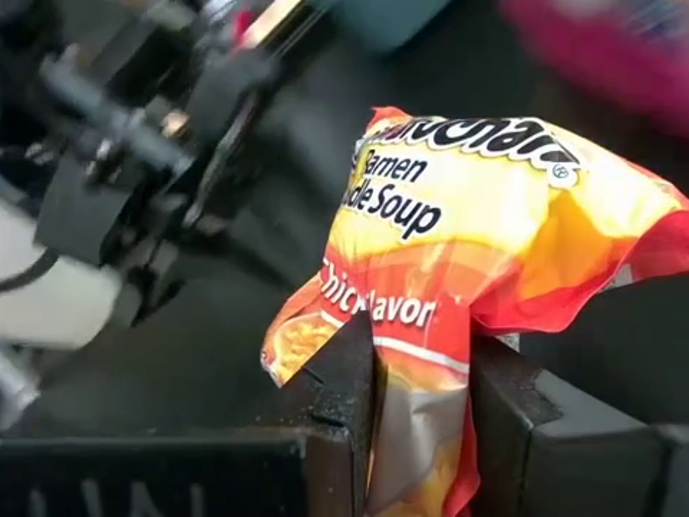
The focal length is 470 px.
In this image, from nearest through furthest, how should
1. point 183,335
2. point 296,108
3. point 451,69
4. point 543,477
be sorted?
point 543,477 < point 451,69 < point 183,335 < point 296,108

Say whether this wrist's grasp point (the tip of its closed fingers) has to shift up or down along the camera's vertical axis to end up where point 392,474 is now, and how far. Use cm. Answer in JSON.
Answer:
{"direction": "down", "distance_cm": 2.1}

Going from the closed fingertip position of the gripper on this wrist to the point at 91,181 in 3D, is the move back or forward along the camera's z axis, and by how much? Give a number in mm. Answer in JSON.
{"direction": "forward", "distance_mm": 116}

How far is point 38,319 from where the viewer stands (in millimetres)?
488

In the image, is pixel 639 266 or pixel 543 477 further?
pixel 639 266

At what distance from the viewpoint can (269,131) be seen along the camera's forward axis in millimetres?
509

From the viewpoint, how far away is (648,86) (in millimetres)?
239

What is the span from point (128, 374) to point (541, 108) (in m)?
0.43

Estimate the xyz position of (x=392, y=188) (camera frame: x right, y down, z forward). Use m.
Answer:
(0.011, -0.016, 0.106)

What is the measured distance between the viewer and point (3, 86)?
226 millimetres

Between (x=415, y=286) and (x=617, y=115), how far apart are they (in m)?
0.25

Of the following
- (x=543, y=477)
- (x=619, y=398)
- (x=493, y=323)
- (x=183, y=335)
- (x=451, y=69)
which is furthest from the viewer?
(x=183, y=335)

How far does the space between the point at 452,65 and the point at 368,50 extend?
117 millimetres

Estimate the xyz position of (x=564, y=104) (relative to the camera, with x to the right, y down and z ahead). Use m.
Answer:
(0.143, -0.100, 0.292)

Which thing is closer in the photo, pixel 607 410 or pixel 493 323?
pixel 607 410

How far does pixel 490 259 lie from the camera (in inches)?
3.22

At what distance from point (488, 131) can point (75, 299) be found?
515 mm

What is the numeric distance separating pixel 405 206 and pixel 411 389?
0.04 meters

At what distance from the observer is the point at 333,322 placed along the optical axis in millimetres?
109

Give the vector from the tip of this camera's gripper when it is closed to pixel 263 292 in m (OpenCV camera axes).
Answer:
(-0.084, 0.010, 0.285)

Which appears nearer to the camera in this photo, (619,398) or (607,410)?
(607,410)

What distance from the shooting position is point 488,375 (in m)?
0.07

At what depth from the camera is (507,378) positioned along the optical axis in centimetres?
7.1

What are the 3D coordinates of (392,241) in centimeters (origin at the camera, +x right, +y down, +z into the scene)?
(1.0, -0.4, 9.7)

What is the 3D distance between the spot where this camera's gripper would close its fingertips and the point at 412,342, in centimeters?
2.6

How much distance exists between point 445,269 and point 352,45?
1.497ft

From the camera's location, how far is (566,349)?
0.23 metres
